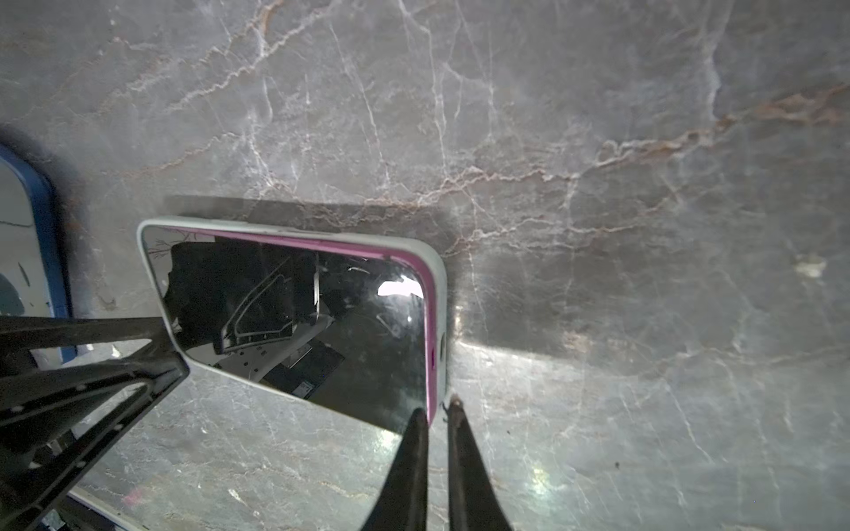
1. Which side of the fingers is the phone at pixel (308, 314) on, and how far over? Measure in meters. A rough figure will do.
Left: 0.05 m
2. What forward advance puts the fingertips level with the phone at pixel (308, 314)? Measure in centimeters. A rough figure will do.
4 cm
